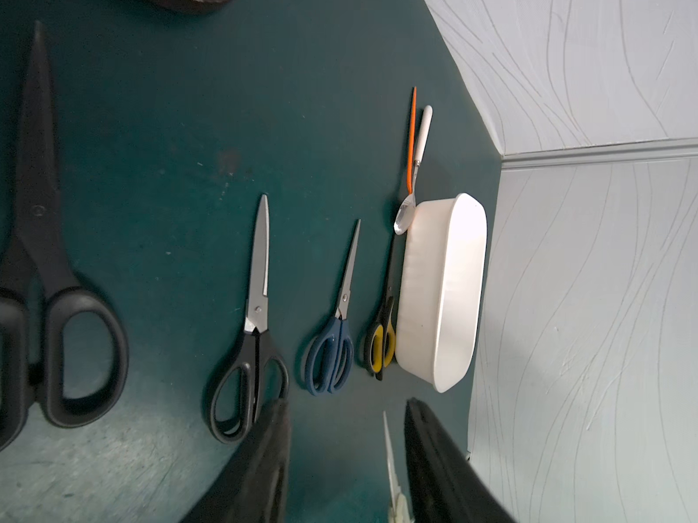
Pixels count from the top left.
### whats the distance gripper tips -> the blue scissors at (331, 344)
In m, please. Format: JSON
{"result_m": 0.194}

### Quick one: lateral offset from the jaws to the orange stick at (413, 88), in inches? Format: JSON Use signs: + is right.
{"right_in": 3.3}

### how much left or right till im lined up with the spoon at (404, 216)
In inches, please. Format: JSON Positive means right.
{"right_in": 2.8}

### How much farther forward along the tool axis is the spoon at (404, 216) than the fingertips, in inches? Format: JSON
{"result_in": 11.5}

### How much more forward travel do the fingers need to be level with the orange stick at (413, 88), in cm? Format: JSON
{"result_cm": 36.6}

